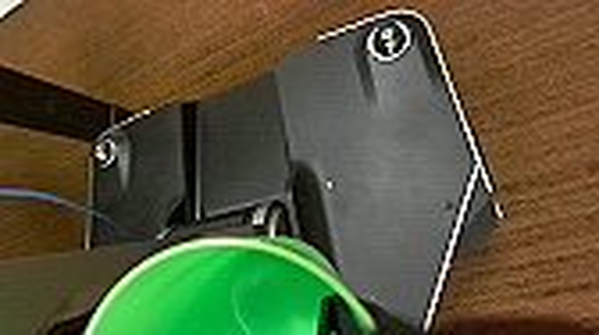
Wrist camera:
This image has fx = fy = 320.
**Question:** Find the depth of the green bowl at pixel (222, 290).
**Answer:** roughly 164 mm

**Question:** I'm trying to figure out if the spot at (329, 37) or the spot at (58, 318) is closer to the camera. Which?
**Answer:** the spot at (58, 318)

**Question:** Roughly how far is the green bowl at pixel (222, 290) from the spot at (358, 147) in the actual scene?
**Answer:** roughly 303 mm

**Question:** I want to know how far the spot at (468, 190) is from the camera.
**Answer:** roughly 370 mm

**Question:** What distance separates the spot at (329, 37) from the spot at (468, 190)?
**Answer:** roughly 289 mm

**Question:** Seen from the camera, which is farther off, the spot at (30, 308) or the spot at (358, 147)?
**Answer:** the spot at (358, 147)

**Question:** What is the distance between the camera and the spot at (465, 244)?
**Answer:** roughly 404 mm

